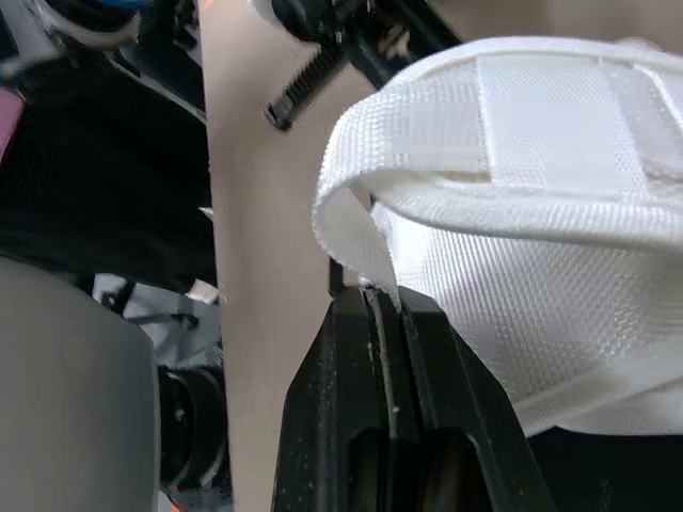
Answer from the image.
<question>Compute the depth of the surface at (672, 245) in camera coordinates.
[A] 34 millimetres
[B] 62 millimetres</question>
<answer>B</answer>
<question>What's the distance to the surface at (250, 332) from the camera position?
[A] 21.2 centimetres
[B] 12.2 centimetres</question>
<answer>A</answer>
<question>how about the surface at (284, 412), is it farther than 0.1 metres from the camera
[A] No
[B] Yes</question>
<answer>A</answer>
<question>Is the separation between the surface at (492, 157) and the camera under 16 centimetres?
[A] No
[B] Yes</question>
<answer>B</answer>
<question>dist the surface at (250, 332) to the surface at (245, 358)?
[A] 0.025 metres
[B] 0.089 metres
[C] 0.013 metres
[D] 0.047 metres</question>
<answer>C</answer>
